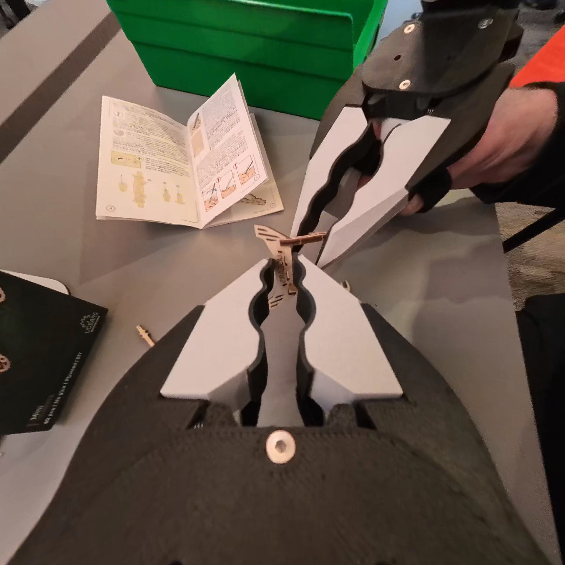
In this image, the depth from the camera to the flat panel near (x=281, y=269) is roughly 0.15 meters.
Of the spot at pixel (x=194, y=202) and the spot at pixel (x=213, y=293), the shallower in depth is the spot at pixel (x=213, y=293).
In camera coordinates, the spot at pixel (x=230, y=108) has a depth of 0.26 meters.
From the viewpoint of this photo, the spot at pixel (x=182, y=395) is 0.06 meters away.
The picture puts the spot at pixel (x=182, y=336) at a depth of 0.08 meters.
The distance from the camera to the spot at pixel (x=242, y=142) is 0.24 meters.
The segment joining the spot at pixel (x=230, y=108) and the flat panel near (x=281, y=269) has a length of 0.22 meters.
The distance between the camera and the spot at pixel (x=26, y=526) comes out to 0.16 meters.
